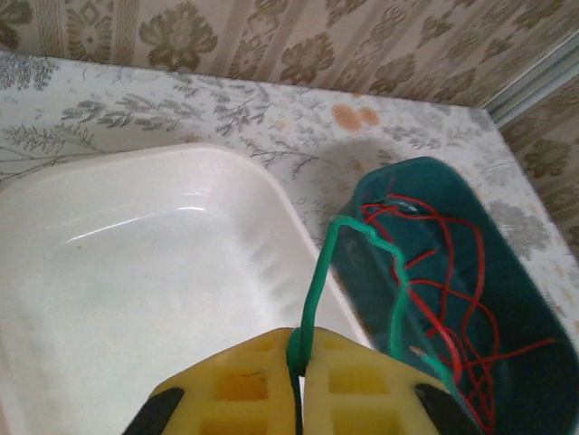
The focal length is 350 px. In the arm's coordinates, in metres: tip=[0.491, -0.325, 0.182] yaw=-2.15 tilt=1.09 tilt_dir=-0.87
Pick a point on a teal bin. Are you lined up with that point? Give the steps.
Teal bin: at (536, 382)
Spot straight below the gripper: (179, 398)
Error right in the image ≈ 0.304 m
Error up in the image ≈ 0.019 m
Image right, in the arm's axes = (cos(yaw), sin(yaw)) = (cos(-2.15), sin(-2.15)) = (-0.547, -0.837)
Image up, in the arm's axes = (-sin(yaw), cos(yaw)) = (0.837, -0.547)
Move = error right × image right + error up × image up = 0.304 × (-0.547, -0.837) + 0.019 × (0.837, -0.547) = (-0.150, -0.265) m
Goal = tip + move = (0.491, -0.325) + (-0.150, -0.265) = (0.341, -0.590) m
Length of the move = √((-0.150)² + (-0.265)²) = 0.305 m
Lined up (within 0.02 m)? 0.305 ≥ 0.02, so no
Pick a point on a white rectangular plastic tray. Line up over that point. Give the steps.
White rectangular plastic tray: at (147, 260)
Spot straight below the gripper: (179, 398)
Error right in the image ≈ -0.034 m
Error up in the image ≈ 0.082 m
Image right, in the arm's axes = (cos(yaw), sin(yaw)) = (cos(-2.15), sin(-2.15)) = (-0.547, -0.837)
Image up, in the arm's axes = (-sin(yaw), cos(yaw)) = (0.837, -0.547)
Move = error right × image right + error up × image up = -0.034 × (-0.547, -0.837) + 0.082 × (0.837, -0.547) = (0.087, -0.016) m
Goal = tip + move = (0.491, -0.325) + (0.087, -0.016) = (0.578, -0.341) m
Length of the move = √(0.087² + (-0.016)²) = 0.088 m
Lined up before moving (within 0.02 m)? 0.088 ≥ 0.02, so no
